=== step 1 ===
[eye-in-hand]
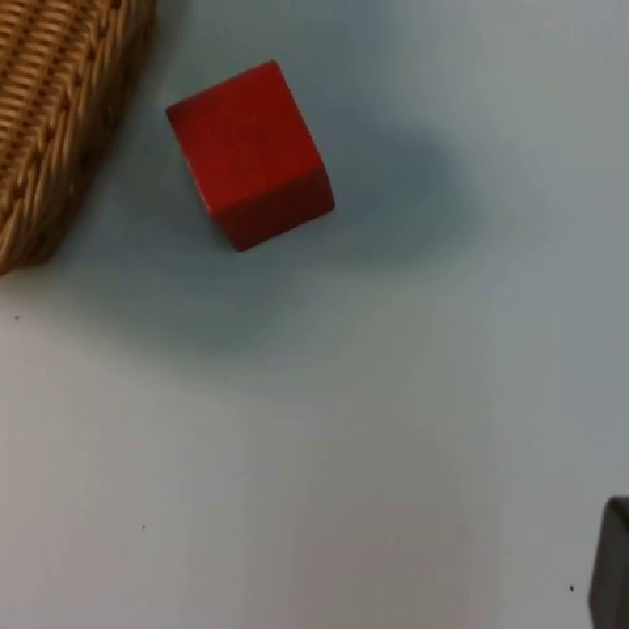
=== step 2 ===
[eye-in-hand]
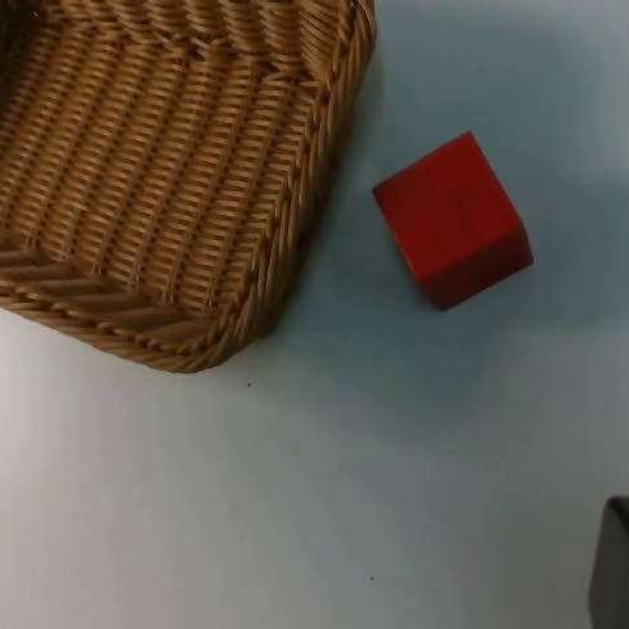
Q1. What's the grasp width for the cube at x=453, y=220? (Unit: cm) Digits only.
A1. 4.8

